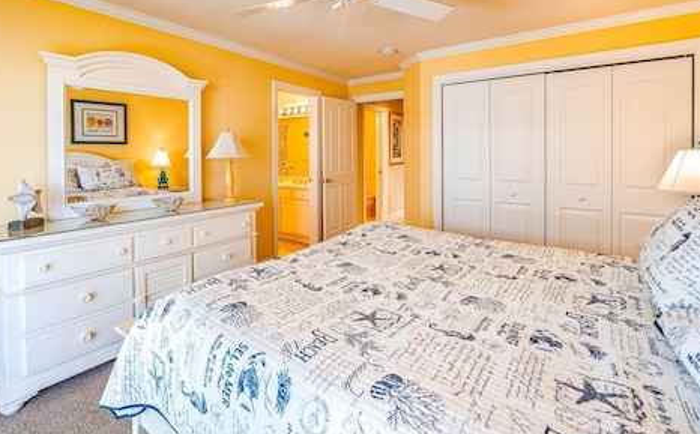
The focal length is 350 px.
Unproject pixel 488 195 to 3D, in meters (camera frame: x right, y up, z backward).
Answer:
(1.33, 0.23, -3.75)

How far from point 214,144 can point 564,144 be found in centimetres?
314

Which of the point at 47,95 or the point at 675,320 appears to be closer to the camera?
the point at 675,320

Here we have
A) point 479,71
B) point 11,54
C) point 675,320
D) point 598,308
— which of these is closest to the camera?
point 675,320

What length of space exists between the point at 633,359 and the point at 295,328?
948 millimetres

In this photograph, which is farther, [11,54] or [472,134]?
[472,134]

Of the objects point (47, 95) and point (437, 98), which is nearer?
point (47, 95)

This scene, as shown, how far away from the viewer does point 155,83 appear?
8.19 ft

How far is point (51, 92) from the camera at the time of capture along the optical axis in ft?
6.40

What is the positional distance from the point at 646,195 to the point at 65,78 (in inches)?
173

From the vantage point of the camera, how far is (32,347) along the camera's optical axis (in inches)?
66.1

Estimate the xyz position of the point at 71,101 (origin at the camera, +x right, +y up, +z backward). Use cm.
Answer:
(-185, 77, -205)

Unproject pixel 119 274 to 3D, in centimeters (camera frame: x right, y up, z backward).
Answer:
(-144, -35, -204)

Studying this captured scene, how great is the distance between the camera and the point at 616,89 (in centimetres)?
318

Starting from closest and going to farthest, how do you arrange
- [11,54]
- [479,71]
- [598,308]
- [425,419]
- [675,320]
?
1. [425,419]
2. [675,320]
3. [598,308]
4. [11,54]
5. [479,71]

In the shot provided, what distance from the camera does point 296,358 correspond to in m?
1.01

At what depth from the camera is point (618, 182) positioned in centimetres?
326

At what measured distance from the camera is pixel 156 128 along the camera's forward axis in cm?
258

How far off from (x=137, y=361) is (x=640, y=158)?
12.4 feet

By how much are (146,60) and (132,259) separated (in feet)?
4.87

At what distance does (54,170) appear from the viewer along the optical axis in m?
2.02

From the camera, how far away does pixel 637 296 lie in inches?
62.3

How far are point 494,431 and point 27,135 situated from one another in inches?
106
